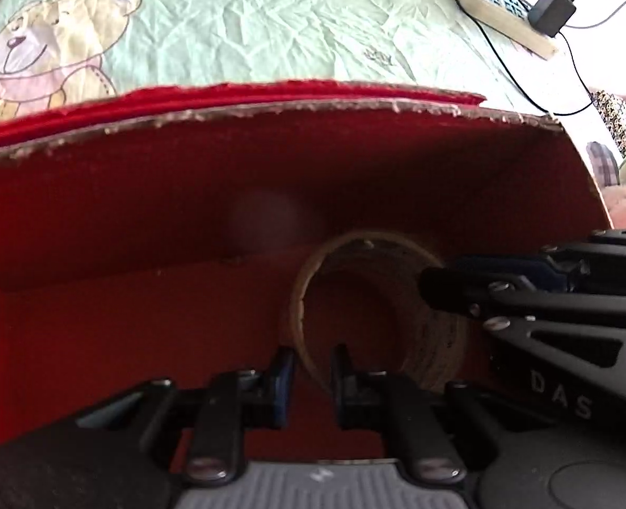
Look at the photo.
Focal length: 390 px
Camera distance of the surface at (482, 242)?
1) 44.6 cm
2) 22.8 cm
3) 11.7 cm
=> 2
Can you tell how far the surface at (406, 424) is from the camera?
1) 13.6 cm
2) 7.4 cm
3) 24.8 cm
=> 2
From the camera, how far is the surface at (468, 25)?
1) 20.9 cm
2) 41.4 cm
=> 2
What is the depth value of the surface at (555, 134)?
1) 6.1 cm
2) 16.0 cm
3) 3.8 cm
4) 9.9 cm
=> 2
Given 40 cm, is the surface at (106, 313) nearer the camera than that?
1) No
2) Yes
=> 2
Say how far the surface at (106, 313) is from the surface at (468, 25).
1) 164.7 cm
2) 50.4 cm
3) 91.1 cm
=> 2
